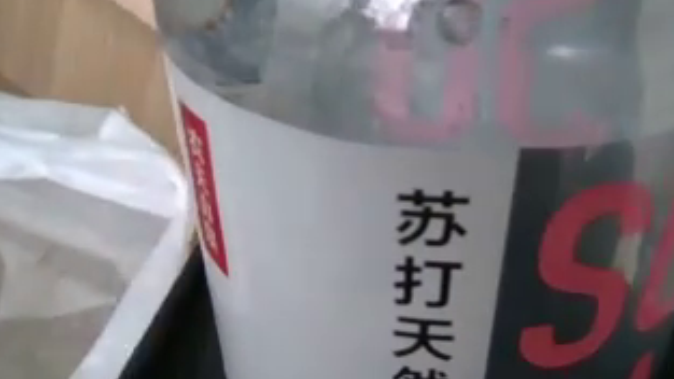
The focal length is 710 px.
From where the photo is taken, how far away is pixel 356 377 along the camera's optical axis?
74 mm

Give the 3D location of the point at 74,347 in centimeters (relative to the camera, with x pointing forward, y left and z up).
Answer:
(50.6, 19.2, -11.6)

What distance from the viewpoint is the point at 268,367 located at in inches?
3.13

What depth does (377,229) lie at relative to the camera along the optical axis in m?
0.06

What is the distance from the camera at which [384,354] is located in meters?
0.07

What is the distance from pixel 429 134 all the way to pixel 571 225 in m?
0.02

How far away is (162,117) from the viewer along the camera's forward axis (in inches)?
21.71

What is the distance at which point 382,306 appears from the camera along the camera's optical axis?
0.07 meters

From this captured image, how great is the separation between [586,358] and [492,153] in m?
0.03

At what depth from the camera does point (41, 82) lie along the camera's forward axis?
1.990 feet

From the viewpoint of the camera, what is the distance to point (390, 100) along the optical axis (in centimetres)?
5.9

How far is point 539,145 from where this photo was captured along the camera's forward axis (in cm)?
5.8

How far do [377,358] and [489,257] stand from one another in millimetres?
17

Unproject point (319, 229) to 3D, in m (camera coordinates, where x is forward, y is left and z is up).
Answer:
(0.066, 0.002, -0.004)

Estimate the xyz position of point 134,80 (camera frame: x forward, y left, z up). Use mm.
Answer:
(550, 154, 82)

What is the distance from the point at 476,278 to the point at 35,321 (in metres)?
0.52

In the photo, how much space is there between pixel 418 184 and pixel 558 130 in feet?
0.04
